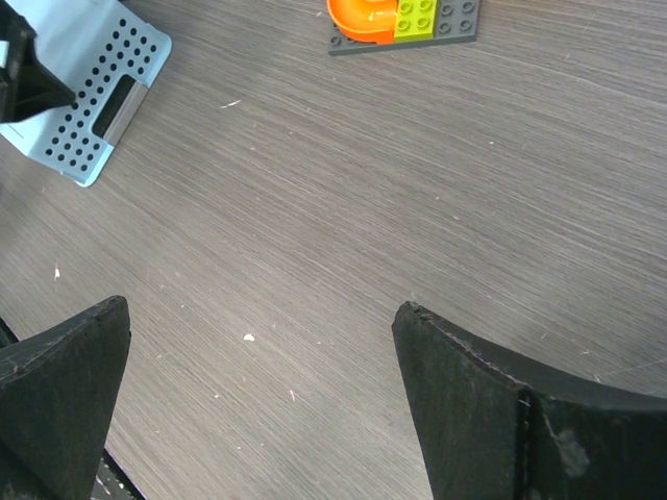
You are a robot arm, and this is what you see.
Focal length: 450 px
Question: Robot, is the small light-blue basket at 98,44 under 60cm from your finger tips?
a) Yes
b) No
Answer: a

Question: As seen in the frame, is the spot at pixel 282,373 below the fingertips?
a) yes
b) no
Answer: a

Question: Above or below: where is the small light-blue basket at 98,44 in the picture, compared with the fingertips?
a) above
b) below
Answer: a

